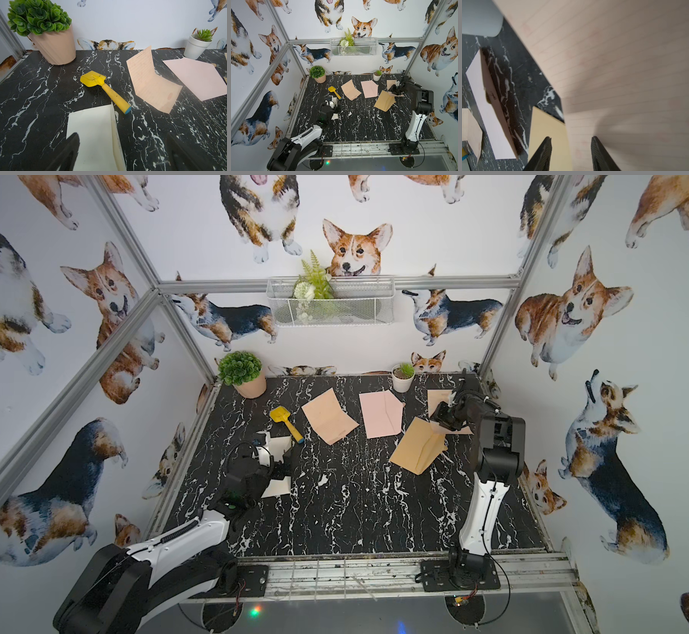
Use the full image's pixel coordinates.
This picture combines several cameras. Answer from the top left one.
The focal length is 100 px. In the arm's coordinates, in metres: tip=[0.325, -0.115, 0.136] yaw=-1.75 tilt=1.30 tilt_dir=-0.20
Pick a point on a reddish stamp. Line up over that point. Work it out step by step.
Reddish stamp: at (169, 96)
Spot straight below the gripper: (117, 164)
Gap right in the image: about 0.160 m
Gap up in the image: about 0.161 m
Image right, in the arm's axes = (cos(yaw), sin(yaw)) = (cos(-1.75), sin(-1.75)) = (-0.178, -0.984)
Image up, in the arm's axes = (-sin(yaw), cos(yaw)) = (0.984, -0.178)
Move = gap right * image right + gap up * image up = 0.160 * (-0.178, -0.984) + 0.161 * (0.984, -0.178) = (0.130, -0.186) m
Goal = tip + move = (0.325, -0.115) + (0.130, -0.186) = (0.455, -0.301) m
Length of the move = sqrt(0.130^2 + (-0.186)^2) = 0.227 m
Lined up already (within 0.02 m)? 0.227 >= 0.02, so no
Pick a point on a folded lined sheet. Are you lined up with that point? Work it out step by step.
Folded lined sheet: at (150, 82)
Spot straight below the gripper: (117, 164)
Gap right in the image: about 0.109 m
Gap up in the image: about 0.215 m
Image right, in the arm's axes = (cos(yaw), sin(yaw)) = (cos(-1.75), sin(-1.75)) = (-0.178, -0.984)
Image up, in the arm's axes = (-sin(yaw), cos(yaw)) = (0.984, -0.178)
Move = gap right * image right + gap up * image up = 0.109 * (-0.178, -0.984) + 0.215 * (0.984, -0.178) = (0.192, -0.146) m
Goal = tip + move = (0.325, -0.115) + (0.192, -0.146) = (0.517, -0.261) m
Length of the move = sqrt(0.192^2 + (-0.146)^2) = 0.241 m
Lined up (within 0.02 m)? 0.241 >= 0.02, so no
